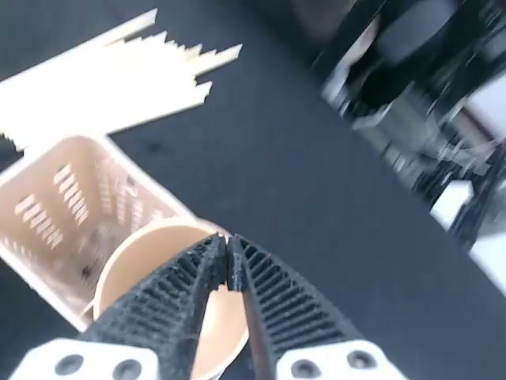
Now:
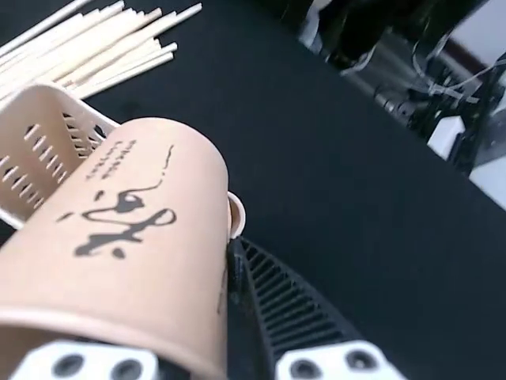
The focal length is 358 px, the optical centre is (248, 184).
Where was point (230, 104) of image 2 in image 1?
[252, 156]
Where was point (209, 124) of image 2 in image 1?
[229, 174]
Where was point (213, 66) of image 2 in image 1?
[241, 116]
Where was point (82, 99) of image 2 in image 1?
[110, 135]
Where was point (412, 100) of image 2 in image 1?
[421, 159]
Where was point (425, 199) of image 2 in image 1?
[434, 279]
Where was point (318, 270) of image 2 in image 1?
hidden
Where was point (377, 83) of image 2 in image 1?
[389, 139]
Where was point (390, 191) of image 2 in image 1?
[400, 266]
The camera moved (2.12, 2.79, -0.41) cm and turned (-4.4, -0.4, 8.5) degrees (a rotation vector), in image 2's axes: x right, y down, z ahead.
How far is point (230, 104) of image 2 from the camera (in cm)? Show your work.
Same point in image 1: (252, 156)
Lens distortion: small
With the camera's turn undone = (252, 156) rotated by (4.4, 0.4, -8.5) degrees = (248, 128)
Disparity in y = 128 − 104 = 24 px
Pixels from centre = 128 − 184 = -56 px
Depth = (focal length × move down − pixels from centre × move ahead) / disparity = (358 × 2.79 − (-56) × (-0.41)) / 24 = (998.82 − 22.96) / 24 = 975.86 / 24 = 40.7 cm
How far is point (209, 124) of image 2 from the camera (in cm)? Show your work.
Same point in image 1: (229, 174)
Lens distortion: small
With the camera's turn undone = (229, 174) rotated by (4.4, 0.4, -8.5) degrees = (228, 149)
Disparity in y = 149 − 124 = 25 px
Pixels from centre = 149 − 184 = -35 px
Depth = (focal length × move down − pixels from centre × move ahead) / disparity = (358 × 2.79 − (-35) × (-0.41)) / 25 = (998.82 − 14.35) / 25 = 984.47 / 25 = 39.4 cm
